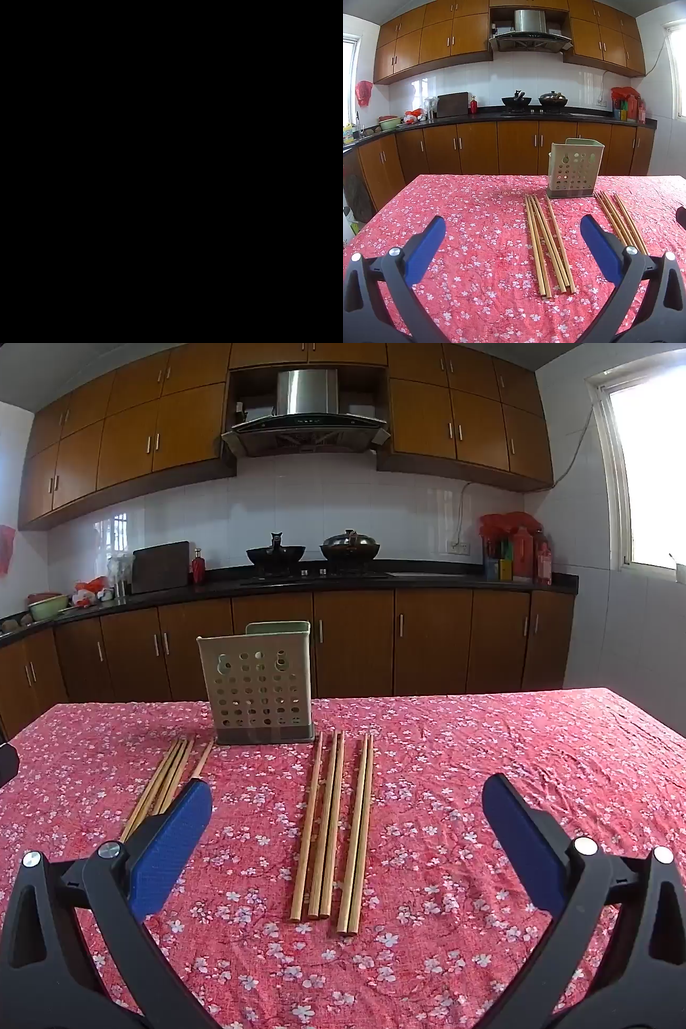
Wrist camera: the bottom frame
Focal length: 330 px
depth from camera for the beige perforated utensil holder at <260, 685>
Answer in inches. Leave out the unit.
15.1
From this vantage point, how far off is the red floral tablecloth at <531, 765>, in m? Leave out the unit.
0.343
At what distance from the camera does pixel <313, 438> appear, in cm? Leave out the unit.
143.4
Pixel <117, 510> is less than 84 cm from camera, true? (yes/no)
no
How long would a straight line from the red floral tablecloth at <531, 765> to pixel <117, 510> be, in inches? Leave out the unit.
102.3
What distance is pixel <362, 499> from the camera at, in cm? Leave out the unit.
182.8
